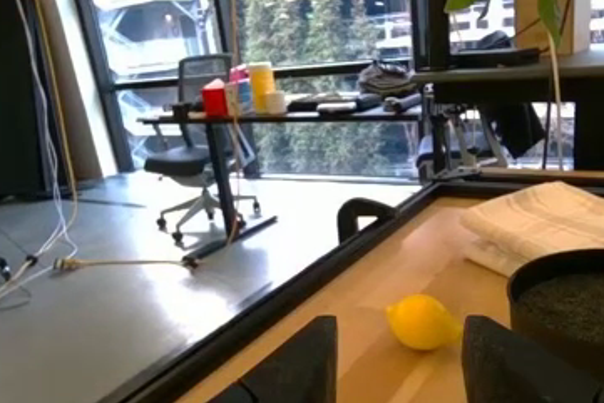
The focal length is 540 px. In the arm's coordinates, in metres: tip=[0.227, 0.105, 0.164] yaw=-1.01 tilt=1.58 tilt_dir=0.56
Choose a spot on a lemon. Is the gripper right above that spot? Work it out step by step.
Lemon: pixel (425, 326)
Where the gripper would land: below the picture
Error right in the picture ≈ 0.033 m
Error up in the picture ≈ 0.278 m
Picture right, in the arm's axes = (cos(yaw), sin(yaw)) = (cos(-1.01), sin(-1.01)) = (0.532, -0.847)
Picture up, in the arm's axes = (-sin(yaw), cos(yaw)) = (0.847, 0.532)
Move = error right × picture right + error up × picture up = 0.033 × (0.532, -0.847) + 0.278 × (0.847, 0.532) = (0.253, 0.120) m
New position = tip + move = (0.227, 0.105) + (0.253, 0.120) = (0.480, 0.225) m
Length of the move = √(0.253² + 0.120²) = 0.280 m
Lined up (within 0.02 m)? 0.280 ≥ 0.02, so no
